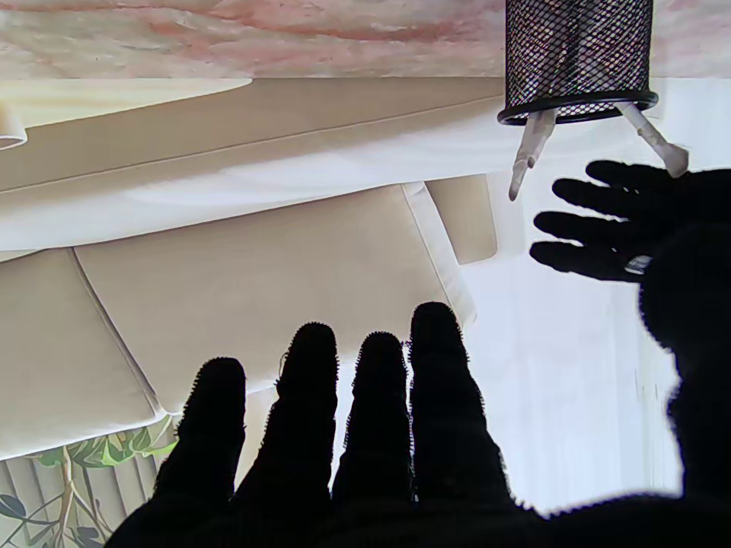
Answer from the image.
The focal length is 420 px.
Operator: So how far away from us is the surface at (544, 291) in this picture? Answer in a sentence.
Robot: That's 606 millimeters.
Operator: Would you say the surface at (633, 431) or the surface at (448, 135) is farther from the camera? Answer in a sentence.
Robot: The surface at (633, 431) is further away.
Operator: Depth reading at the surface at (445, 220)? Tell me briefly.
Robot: Somewhere near 566 millimeters.
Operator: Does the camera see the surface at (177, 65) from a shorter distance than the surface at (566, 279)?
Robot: Yes.
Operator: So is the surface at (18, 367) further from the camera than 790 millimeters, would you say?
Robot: No.
